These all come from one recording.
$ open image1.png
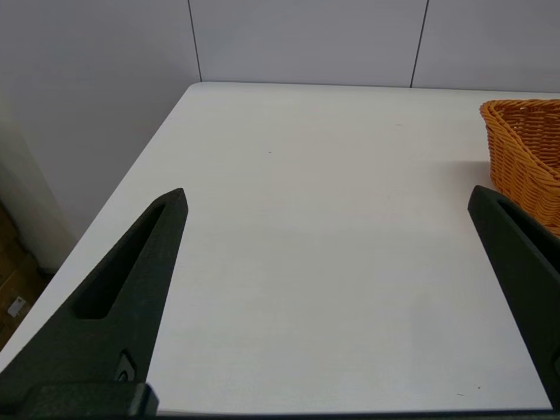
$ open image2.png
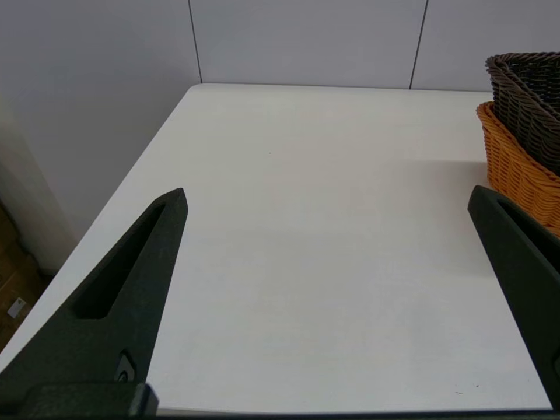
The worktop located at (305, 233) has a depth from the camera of 15.9 inches.
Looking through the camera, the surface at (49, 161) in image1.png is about 35.0 inches away.
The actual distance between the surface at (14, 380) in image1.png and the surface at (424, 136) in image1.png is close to 22.8 inches.
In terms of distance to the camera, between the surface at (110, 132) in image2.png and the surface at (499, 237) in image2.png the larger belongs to the surface at (110, 132) in image2.png.
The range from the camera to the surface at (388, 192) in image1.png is 17.9 inches.
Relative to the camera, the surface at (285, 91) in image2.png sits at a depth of 27.2 inches.
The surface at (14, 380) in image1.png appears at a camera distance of 2.5 inches.
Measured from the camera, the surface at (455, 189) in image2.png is 18.2 inches away.
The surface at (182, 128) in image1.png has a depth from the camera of 22.6 inches.
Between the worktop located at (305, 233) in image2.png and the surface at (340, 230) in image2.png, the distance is 1.5 inches.
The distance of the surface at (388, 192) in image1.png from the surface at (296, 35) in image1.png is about 14.2 inches.
